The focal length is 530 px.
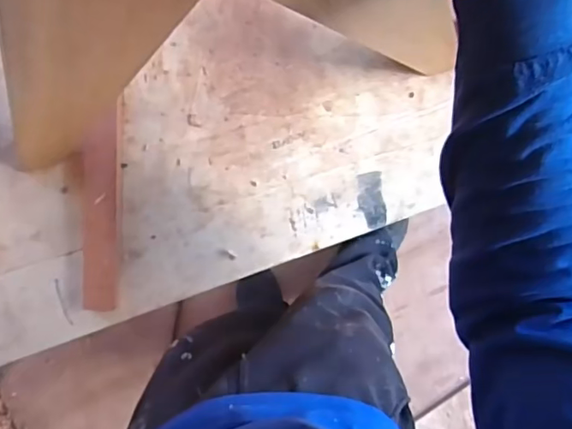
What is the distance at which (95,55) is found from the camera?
0.360m

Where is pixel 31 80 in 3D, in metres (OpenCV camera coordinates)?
(-0.168, -0.088, 0.375)

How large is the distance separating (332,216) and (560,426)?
33.4 cm

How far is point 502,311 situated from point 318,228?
0.252 meters

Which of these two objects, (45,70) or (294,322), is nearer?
(45,70)

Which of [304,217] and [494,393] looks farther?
[304,217]

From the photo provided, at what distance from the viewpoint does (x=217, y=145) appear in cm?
57.2

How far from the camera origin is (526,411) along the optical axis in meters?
0.296

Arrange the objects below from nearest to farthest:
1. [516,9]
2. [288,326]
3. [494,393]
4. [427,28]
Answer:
[516,9], [494,393], [427,28], [288,326]

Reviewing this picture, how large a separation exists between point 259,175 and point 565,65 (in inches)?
13.28

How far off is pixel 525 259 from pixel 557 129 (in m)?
0.082

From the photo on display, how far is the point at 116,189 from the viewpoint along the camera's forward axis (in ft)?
1.852

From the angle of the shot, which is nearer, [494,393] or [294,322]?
[494,393]

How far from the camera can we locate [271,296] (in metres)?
1.349

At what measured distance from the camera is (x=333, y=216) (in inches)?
22.48

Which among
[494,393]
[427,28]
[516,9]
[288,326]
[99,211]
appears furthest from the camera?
[288,326]

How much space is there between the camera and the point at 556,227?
31.8 cm

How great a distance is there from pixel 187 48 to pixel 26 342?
0.345m

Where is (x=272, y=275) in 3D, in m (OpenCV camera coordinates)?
(-0.030, 0.159, 1.350)

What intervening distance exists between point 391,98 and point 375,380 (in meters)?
0.347

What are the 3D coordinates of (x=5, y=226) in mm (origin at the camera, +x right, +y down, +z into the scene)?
(-285, 15, 564)

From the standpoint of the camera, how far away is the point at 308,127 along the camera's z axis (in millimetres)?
575

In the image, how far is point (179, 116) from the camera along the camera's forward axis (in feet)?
1.881
